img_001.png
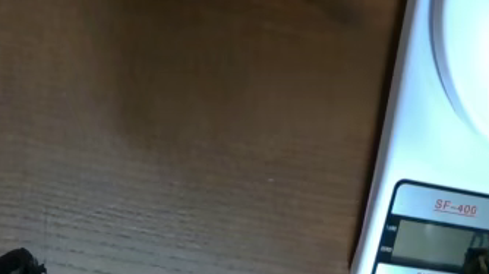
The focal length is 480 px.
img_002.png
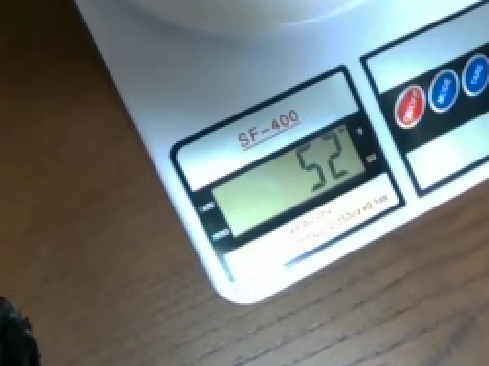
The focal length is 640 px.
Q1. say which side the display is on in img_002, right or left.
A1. right

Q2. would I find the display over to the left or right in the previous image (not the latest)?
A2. right

